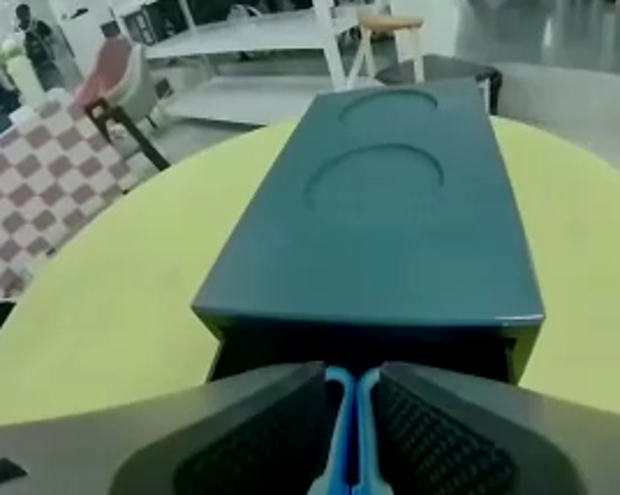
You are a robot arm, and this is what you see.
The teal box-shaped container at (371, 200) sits 0.17 m from the camera.
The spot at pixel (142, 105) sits 1.30 m from the camera.
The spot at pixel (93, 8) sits 3.63 m from the camera.
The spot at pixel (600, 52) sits 1.11 m from the camera.
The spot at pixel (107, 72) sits 1.99 m from the camera.
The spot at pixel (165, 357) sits 0.24 m from the camera.
